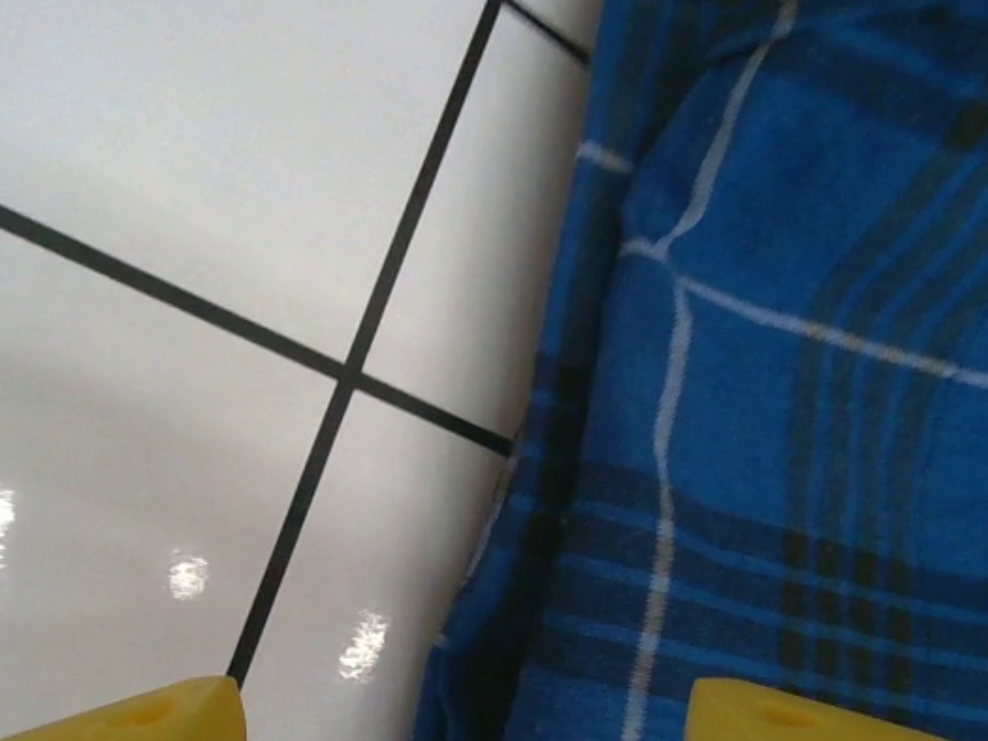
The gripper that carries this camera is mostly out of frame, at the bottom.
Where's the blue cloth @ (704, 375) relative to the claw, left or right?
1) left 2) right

2

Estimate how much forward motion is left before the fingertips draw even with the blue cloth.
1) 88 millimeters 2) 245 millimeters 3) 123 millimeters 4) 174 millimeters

1

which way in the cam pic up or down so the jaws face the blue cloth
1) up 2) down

1

